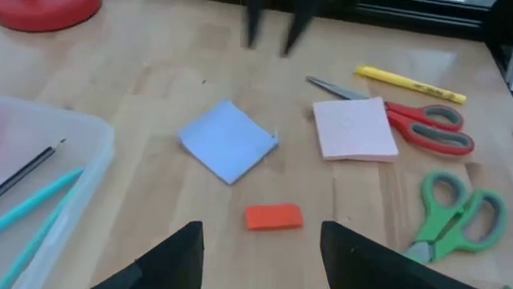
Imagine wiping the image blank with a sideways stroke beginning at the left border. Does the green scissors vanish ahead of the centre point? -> no
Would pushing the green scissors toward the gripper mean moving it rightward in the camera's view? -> no
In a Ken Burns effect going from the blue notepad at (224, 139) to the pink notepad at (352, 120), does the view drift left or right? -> right
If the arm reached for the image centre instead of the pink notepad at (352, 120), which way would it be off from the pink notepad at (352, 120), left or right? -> left
